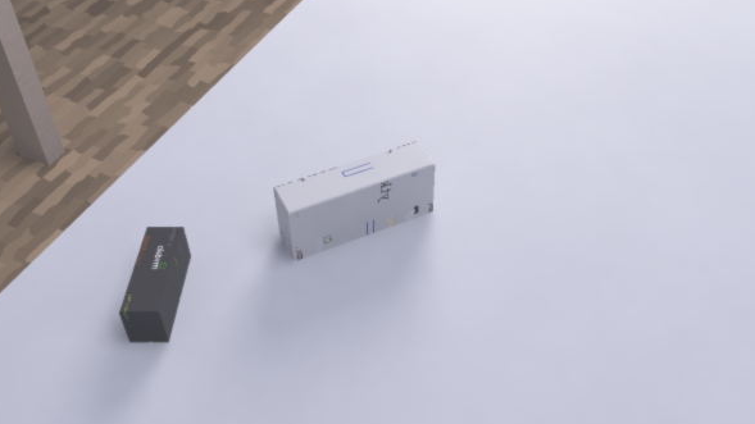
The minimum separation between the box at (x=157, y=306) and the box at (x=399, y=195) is 6cm.
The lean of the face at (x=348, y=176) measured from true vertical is 90 degrees.
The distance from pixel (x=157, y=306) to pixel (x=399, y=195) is 16cm.
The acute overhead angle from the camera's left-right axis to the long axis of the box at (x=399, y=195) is 25 degrees.
